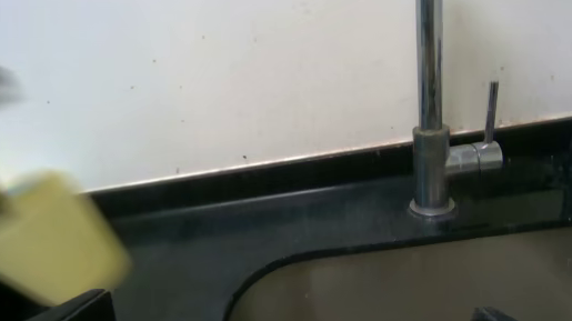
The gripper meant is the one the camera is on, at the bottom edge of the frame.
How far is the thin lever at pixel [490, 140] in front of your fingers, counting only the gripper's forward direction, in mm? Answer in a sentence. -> Ignoring sideways offset, the thin lever at pixel [490, 140] is ahead of the fingertips along the approach axis by 307 mm.
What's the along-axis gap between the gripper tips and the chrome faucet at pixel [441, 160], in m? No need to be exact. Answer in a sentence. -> For the fingertips to be even with the chrome faucet at pixel [441, 160], the arm must advance 0.29 m.
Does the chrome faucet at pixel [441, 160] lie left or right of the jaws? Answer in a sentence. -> Relative to the gripper, the chrome faucet at pixel [441, 160] is on the right.
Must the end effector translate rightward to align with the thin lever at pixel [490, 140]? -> yes
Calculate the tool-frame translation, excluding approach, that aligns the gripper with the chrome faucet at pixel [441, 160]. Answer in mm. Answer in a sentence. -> In the gripper's frame, pointing the fingers straight at the chrome faucet at pixel [441, 160] calls for a shift of 157 mm right and 81 mm down.
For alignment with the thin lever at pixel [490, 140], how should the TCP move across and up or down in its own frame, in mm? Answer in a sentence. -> In the tool frame, pointing the fingers straight at the thin lever at pixel [490, 140] calls for a shift of 212 mm right and 63 mm down.
